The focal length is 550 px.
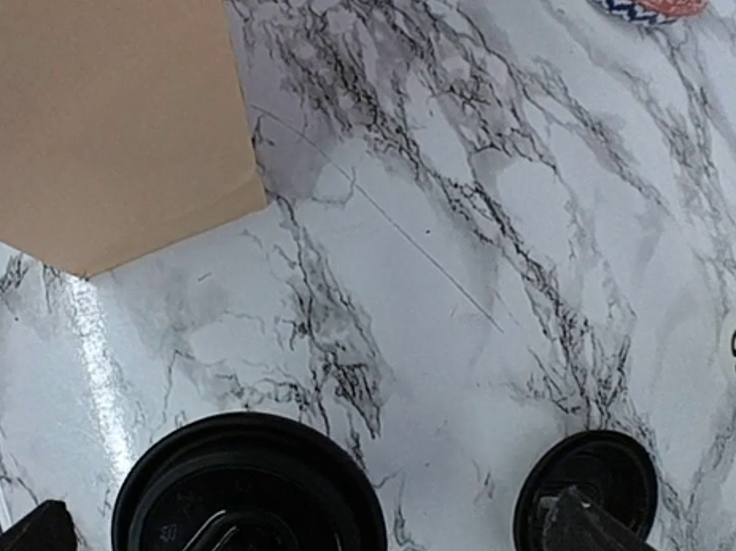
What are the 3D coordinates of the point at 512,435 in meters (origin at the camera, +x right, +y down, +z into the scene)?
(0.078, 0.085, 0.280)

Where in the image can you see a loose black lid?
(585,480)

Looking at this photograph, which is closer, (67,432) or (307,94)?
(67,432)

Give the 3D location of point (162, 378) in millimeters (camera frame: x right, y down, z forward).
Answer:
(-105, 54, 265)

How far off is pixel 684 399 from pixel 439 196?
0.196m

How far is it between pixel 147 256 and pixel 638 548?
10.39 inches

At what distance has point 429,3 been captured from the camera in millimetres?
322

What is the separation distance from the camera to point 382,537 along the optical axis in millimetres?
157

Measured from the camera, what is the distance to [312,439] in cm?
16.0

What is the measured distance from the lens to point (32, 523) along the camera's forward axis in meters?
0.076

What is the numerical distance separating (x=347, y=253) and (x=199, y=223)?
0.078 metres

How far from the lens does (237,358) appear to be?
0.272 meters

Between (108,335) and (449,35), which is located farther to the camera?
(449,35)

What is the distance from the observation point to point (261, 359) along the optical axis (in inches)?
10.75

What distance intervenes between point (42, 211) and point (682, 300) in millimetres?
344

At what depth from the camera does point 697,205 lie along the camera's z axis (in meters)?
0.318

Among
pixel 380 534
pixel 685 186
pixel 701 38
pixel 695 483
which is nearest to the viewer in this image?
pixel 380 534

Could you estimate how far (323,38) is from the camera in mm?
309
